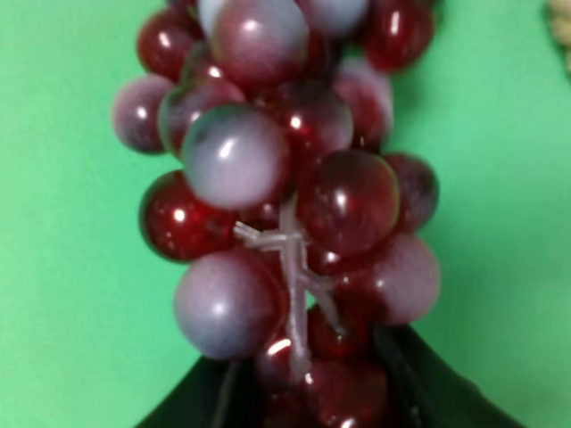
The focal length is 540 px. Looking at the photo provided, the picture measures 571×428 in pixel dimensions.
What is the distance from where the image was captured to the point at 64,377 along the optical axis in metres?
0.209

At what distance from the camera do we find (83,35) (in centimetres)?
18.5

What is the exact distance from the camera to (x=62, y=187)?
7.66 inches

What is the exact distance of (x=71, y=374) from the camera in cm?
20.9

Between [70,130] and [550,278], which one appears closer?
[70,130]

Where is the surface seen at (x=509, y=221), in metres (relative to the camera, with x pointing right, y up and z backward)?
(0.091, -0.004, -0.220)

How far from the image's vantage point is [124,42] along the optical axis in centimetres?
18.7

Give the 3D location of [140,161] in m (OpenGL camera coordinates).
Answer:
(-0.052, 0.018, -0.196)

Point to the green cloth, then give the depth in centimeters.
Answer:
(62, 268), 20.0 centimeters

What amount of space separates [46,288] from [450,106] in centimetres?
16.5

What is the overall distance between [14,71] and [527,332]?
0.222m

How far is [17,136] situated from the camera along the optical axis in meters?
0.189

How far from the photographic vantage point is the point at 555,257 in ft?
0.742

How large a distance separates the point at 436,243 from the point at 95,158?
13.4 cm

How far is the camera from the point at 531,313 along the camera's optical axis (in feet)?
0.754

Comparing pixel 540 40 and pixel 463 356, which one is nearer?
pixel 540 40

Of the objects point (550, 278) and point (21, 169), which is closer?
point (21, 169)

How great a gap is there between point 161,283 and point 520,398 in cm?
16.0
